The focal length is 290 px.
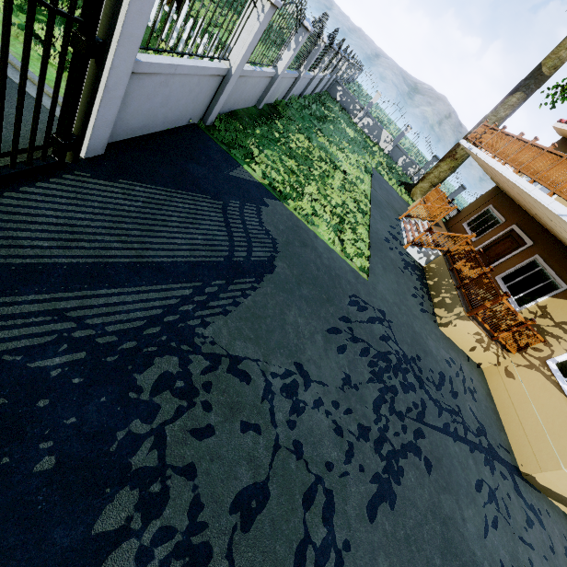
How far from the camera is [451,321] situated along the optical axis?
825 centimetres

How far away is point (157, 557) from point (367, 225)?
9341mm

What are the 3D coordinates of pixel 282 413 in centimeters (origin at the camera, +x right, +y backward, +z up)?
(-2, -341, -151)

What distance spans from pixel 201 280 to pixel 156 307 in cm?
75

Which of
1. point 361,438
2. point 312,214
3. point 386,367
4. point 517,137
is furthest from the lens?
point 517,137

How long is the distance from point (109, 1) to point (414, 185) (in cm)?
1919

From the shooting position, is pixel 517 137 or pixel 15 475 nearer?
pixel 15 475

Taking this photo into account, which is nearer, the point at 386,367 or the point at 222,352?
the point at 222,352

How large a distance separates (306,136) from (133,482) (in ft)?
36.6

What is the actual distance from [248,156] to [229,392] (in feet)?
18.0

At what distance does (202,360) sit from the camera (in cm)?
315

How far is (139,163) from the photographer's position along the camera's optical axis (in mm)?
4292

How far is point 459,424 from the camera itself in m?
5.98

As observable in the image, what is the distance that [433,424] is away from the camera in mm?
5357

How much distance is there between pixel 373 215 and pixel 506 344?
5.73 m

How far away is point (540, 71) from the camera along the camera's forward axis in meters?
14.1

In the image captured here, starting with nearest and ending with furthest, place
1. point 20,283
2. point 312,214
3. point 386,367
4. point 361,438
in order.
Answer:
point 20,283, point 361,438, point 386,367, point 312,214

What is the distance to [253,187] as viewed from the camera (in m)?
6.13

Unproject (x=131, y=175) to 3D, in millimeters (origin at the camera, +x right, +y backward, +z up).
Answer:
(-2100, -4047, 1491)

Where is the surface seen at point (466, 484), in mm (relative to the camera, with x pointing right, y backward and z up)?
(3050, -4939, -3357)

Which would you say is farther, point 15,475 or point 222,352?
point 222,352

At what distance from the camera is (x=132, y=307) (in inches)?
117

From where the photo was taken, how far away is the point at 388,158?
71.1 feet
